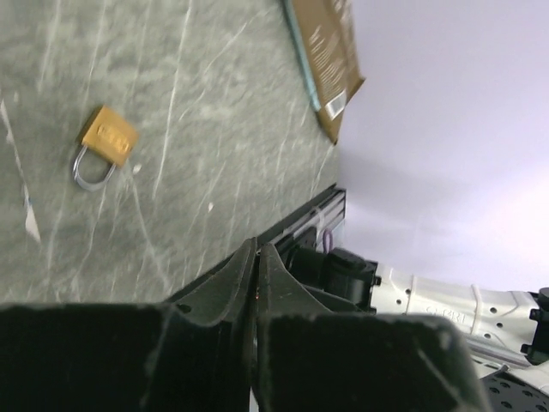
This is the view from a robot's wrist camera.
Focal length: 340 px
**Question:** Say how far point (217, 97) is from point (71, 236). Report lengths in cm.
**Answer:** approximately 19.7 cm

**Question:** Say how far point (187, 300) is from point (513, 328). Report lengths in cm.
**Answer:** approximately 46.1 cm

**Question:** Say how far point (314, 81) is from point (18, 141). Report lengths in cm.
**Answer:** approximately 40.9 cm

**Question:** Does point (513, 328) appear deeper in the image than point (47, 258)? Return a boolean.
**Answer:** true

**Question:** Tell me the distance from the viewpoint to point (217, 97). Report lengths in cm.
**Answer:** approximately 35.1 cm

